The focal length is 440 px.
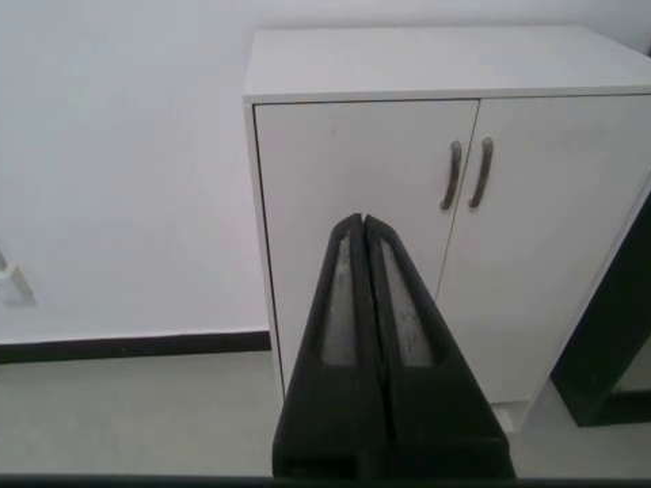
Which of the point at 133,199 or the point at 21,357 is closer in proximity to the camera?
the point at 133,199

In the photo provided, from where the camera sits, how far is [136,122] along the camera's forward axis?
0.683m

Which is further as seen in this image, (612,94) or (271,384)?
(271,384)

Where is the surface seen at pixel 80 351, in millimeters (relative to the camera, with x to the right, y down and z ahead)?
(-539, 237, 979)

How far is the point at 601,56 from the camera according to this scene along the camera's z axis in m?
0.519

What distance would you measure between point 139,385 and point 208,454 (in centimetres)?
22.7

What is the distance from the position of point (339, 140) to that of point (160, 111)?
0.361 metres

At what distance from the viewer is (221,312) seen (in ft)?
3.137

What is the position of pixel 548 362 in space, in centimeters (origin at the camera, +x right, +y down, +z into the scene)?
(37.0, 19.7, 73.6)

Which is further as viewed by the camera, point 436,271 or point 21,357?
point 21,357

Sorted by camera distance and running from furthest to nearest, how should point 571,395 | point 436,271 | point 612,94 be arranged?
point 571,395 > point 436,271 > point 612,94

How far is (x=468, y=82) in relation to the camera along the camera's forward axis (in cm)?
43.7

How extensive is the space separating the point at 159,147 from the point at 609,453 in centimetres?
102.4

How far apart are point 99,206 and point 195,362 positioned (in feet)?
1.368

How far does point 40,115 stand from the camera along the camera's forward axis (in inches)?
26.21

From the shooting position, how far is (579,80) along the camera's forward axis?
0.444m

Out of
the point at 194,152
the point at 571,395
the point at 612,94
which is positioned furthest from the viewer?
the point at 571,395

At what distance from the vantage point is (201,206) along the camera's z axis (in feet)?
2.573

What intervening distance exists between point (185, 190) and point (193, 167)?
0.155 feet

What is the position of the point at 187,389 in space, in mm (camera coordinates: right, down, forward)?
(-296, 313, 956)

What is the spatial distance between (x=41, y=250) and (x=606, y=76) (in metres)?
0.902

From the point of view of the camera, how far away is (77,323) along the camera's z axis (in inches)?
37.02

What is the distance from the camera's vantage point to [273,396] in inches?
37.33
